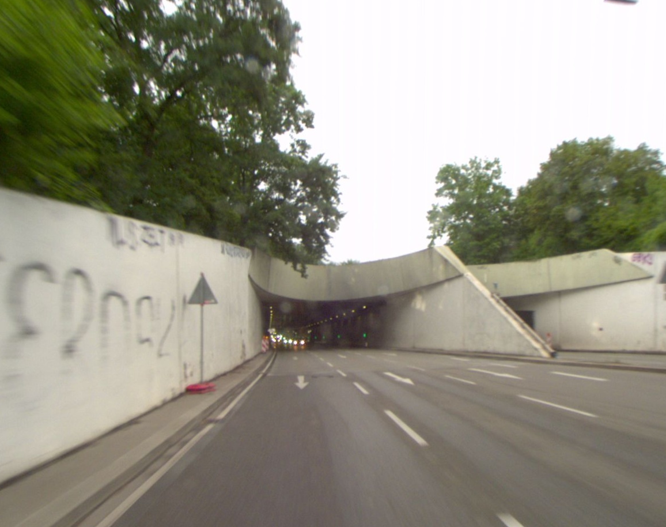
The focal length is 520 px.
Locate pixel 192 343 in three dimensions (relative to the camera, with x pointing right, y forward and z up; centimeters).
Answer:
(-371, 1356, -212)

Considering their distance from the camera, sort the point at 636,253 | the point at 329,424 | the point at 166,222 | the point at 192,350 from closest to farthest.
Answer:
the point at 329,424, the point at 192,350, the point at 166,222, the point at 636,253

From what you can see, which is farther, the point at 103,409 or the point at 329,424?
the point at 329,424

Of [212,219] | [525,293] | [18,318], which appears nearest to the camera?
[18,318]

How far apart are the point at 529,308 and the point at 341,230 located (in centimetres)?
2390

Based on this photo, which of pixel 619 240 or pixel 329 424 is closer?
pixel 329 424

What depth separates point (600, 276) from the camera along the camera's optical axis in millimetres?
40267

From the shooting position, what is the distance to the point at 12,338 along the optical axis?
525 cm

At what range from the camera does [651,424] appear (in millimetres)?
8352

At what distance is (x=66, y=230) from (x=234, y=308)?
15968 mm

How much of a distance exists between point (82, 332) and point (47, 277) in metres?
1.11

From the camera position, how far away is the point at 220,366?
704 inches

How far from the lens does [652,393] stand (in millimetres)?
11898

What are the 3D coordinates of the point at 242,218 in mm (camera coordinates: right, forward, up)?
(-7626, 44454, 3572)

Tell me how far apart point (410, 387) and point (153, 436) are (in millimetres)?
9011

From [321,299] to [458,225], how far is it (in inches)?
713

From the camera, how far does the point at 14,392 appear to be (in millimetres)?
5148

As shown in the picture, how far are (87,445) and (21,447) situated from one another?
1.64 m

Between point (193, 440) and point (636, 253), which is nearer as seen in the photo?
point (193, 440)

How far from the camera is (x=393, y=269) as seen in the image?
46105 millimetres

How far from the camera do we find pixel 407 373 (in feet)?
66.2

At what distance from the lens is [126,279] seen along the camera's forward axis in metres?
8.74

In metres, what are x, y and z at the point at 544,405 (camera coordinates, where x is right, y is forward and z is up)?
(4.45, 10.78, -2.98)
